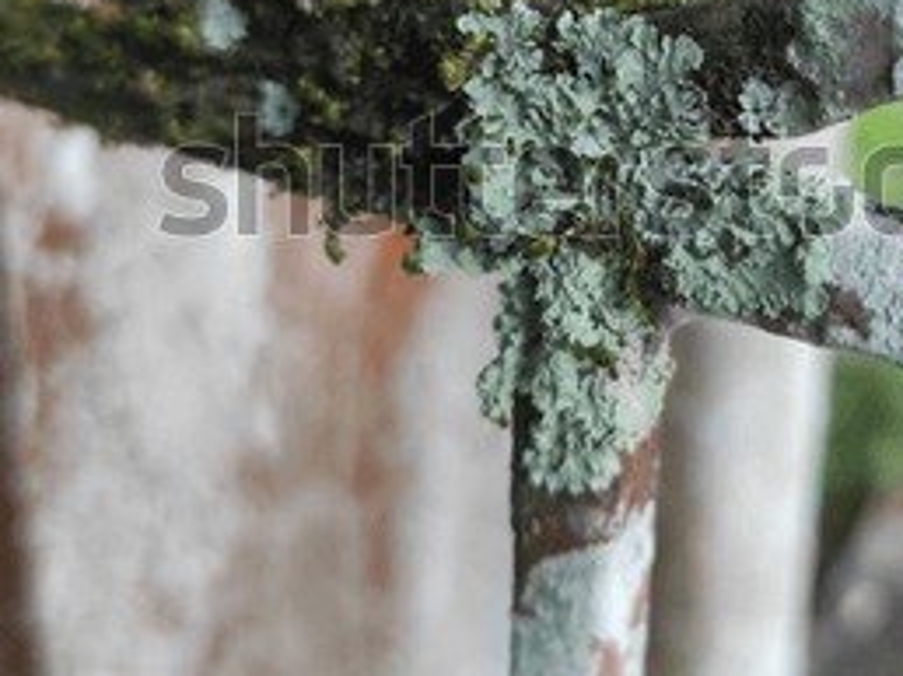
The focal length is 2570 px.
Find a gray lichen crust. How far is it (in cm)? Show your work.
Pixel: (607, 225)
Edges: (596, 12), (614, 478)
Size in pixels = sqrt((614 - 596)^2 + (478 - 12)^2) = 466 px
Actual size ≈ 5.9 cm
Distance from the camera = focal length * actual size / size in pixels = 2570 * 5.9 / 466 = 32.5 cm
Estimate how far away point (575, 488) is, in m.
0.331
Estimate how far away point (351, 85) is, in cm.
34.6
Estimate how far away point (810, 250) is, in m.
0.311
